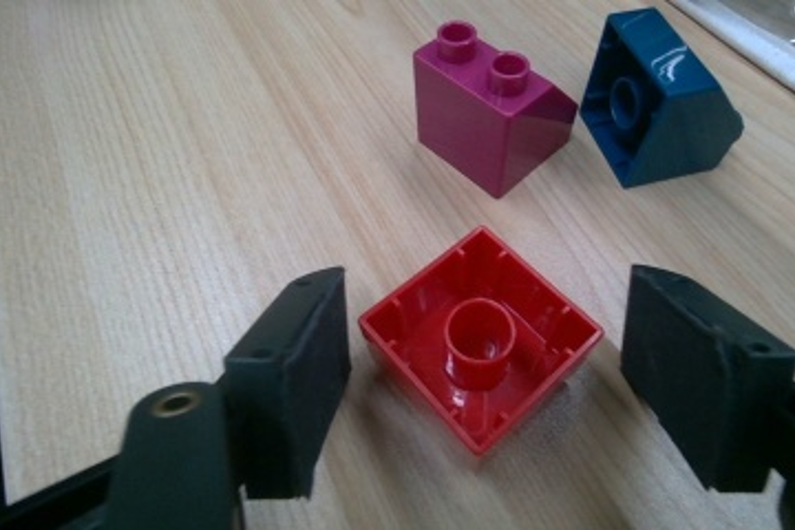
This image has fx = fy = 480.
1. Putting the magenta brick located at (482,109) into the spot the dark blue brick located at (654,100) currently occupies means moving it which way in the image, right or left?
right
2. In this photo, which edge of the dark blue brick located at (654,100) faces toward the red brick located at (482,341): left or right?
left
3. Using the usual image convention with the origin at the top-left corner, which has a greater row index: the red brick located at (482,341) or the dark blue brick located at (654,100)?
the red brick
